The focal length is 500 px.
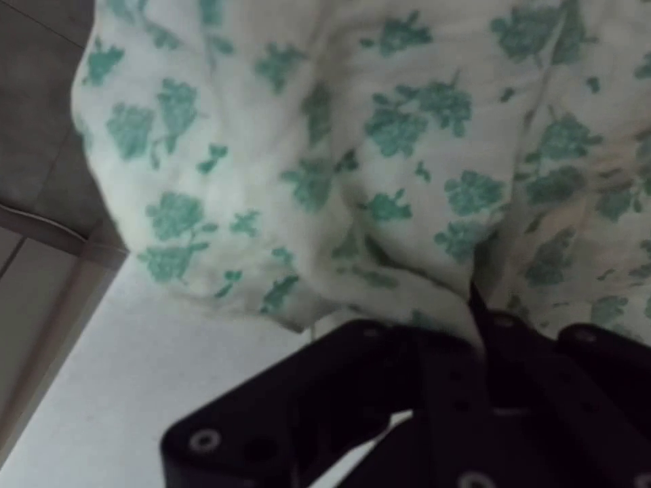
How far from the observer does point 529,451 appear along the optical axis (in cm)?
8.4

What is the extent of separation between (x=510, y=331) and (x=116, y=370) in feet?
0.465

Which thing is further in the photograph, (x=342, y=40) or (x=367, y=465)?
(x=342, y=40)

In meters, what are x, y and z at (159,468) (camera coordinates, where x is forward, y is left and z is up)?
(0.079, 0.026, -0.035)

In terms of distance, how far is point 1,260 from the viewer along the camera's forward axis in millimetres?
1041

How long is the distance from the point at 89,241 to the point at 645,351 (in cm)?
122.3

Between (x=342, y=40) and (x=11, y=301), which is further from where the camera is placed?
(x=11, y=301)

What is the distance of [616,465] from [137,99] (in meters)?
0.121

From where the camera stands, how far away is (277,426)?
90 millimetres

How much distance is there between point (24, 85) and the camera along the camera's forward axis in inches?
39.16

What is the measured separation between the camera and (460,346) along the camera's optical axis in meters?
0.112

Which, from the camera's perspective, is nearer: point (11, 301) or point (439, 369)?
point (439, 369)

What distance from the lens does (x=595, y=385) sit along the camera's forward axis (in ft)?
0.304

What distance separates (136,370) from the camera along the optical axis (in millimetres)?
189

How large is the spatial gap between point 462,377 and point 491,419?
1.3 centimetres

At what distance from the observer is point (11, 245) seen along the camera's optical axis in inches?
42.25

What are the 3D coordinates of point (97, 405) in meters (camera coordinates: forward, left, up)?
(0.200, 0.088, -0.063)
